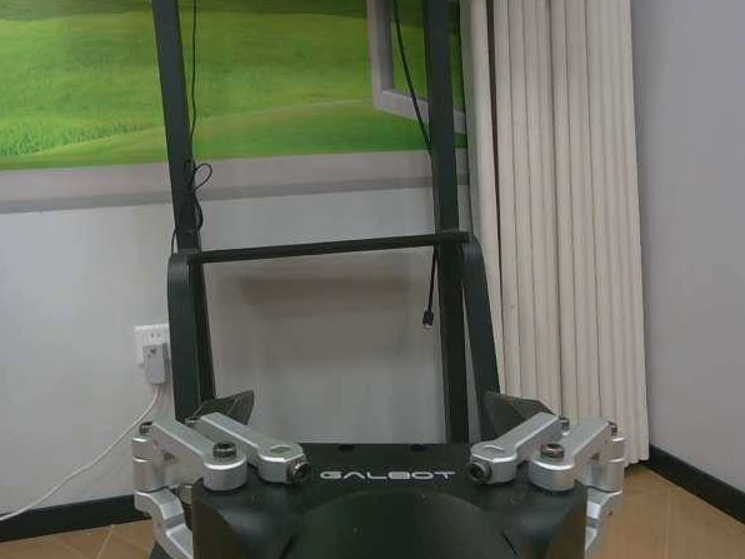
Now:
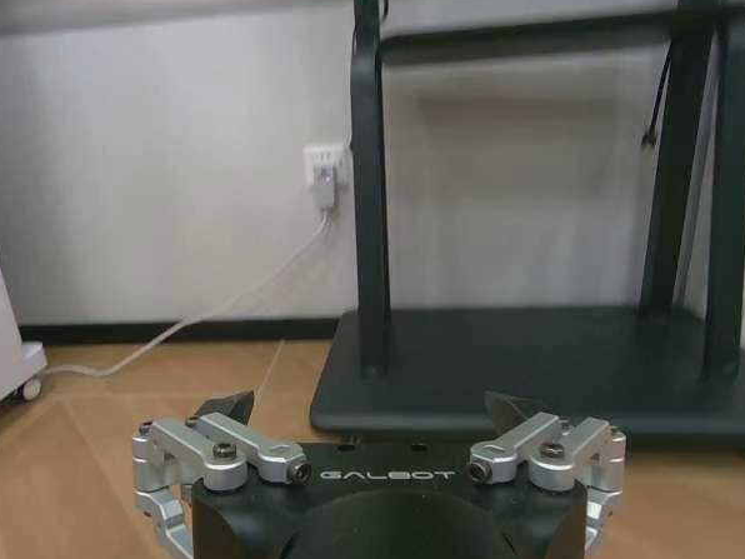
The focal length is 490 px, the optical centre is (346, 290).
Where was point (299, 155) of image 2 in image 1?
[128, 336]
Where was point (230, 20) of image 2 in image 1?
[58, 216]
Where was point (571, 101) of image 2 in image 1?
[371, 281]
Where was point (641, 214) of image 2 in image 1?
[439, 368]
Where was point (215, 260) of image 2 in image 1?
[37, 444]
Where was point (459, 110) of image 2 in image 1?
[278, 290]
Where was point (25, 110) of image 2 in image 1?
out of view
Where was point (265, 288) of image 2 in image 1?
[95, 468]
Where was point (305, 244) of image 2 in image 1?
[138, 419]
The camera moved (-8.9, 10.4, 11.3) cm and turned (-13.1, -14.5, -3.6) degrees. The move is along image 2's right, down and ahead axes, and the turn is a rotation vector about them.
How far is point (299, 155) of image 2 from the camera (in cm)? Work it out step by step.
In image 1: (128, 336)
Lens distortion: small
Corrected for the turn = (128, 336) rotated by (13.1, 14.5, 3.6) degrees = (265, 214)
Parallax in y = 214 − 155 = 59 px
Pixels from centre = 214 − 290 = -76 px
Depth = (focal length × move down − pixels from centre × move ahead) ÷ parallax = (490 × 10.4 − (-76) × 11.3) ÷ 59 = (5096 − (-858.8)) ÷ 59 = 5954.8 ÷ 59 = 100.9 cm
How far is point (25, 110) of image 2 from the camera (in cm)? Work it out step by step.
In image 1: out of view, so can't triangulate
Depth by eye ≈ 102.2 cm
